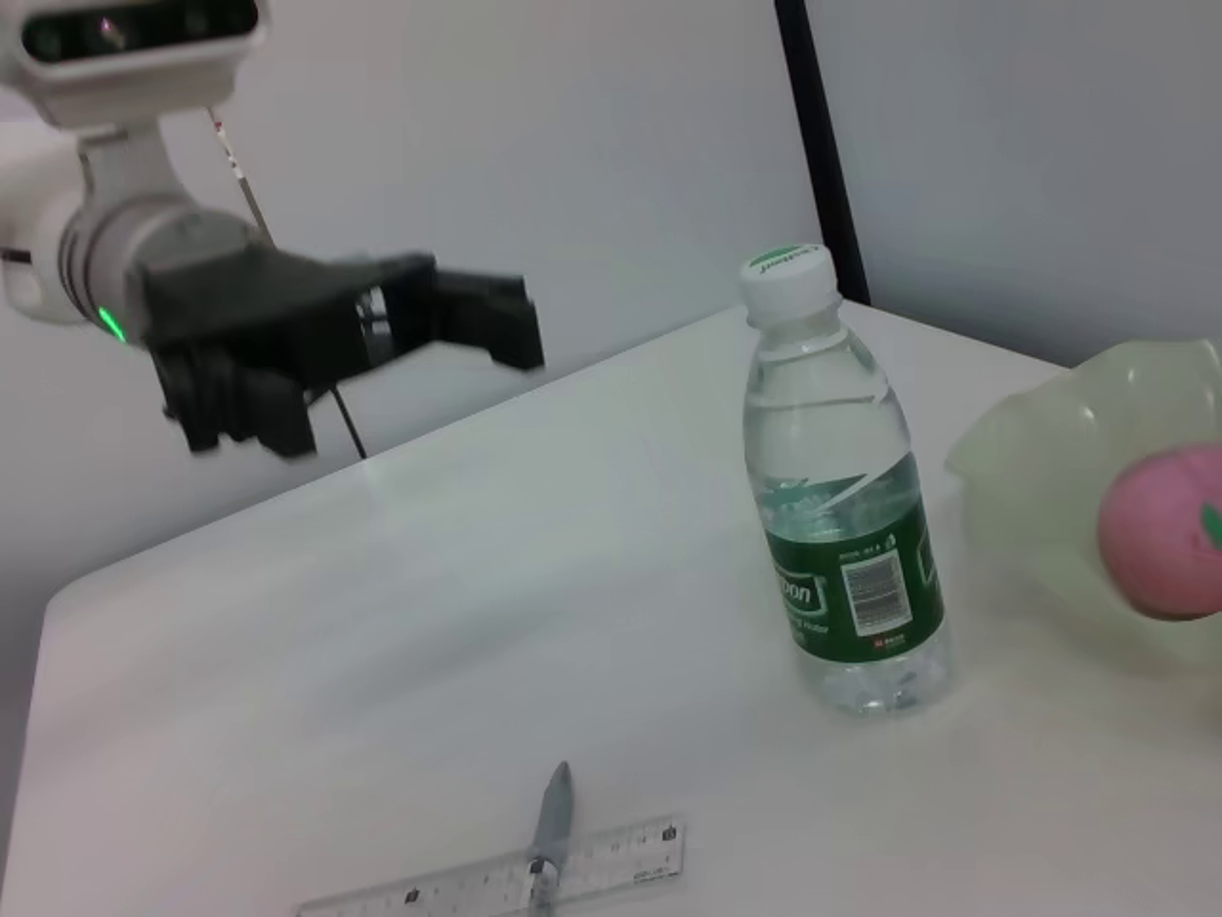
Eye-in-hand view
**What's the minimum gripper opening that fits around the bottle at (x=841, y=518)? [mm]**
Maybe 58 millimeters.

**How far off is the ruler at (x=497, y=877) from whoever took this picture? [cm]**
Close to 41.6 centimeters.

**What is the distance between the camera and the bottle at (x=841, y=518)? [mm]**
That's 401 millimeters.

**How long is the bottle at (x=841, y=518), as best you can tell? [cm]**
Around 17.6 centimeters, longest side.

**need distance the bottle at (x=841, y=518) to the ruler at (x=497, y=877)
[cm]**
Around 17.7 centimeters, point to point.

